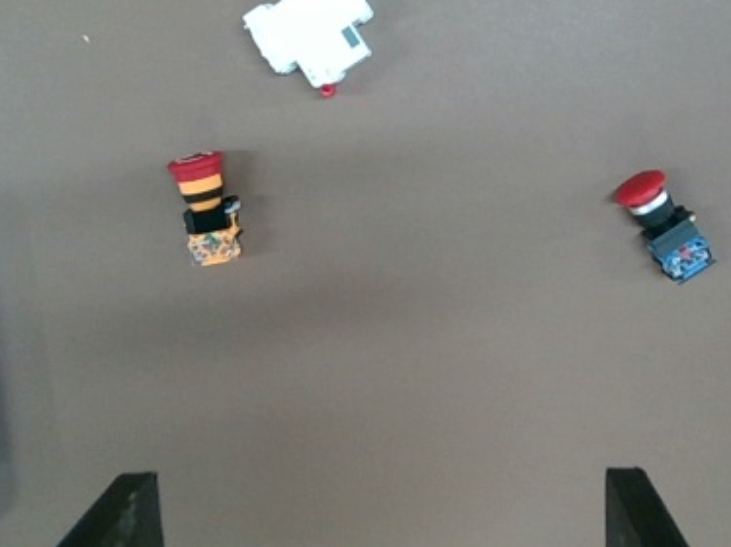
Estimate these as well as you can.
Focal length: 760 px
The distance from the camera to the point at x=26, y=182 is 57 cm.
The point at x=86, y=379 lies at roughly 61 cm from the camera.
A string stretched from the point at x=214, y=20 to the point at x=442, y=465 would measure 38 cm.
